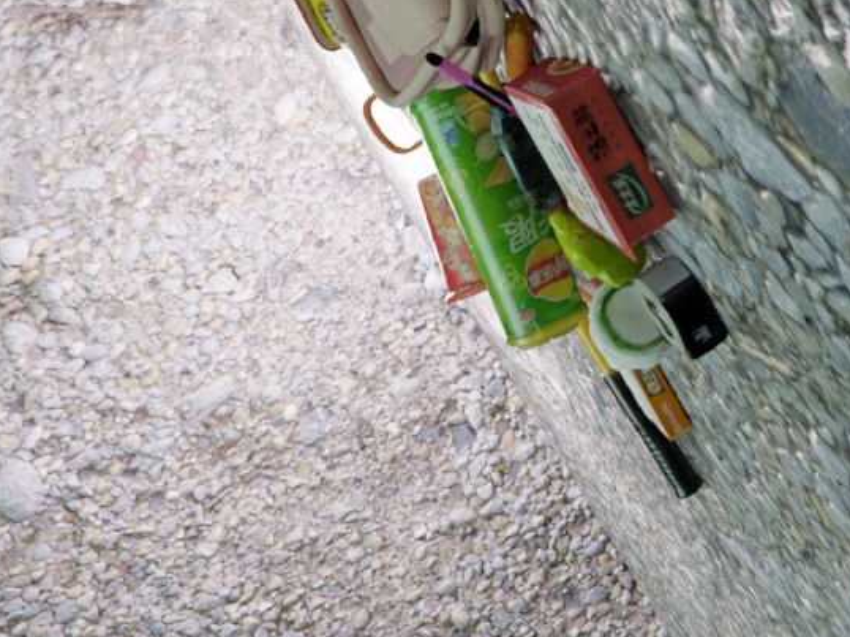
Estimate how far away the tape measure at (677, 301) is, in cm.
100.9
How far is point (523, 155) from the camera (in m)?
1.05
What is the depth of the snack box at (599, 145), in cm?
93.5
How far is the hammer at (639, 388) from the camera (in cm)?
149.1
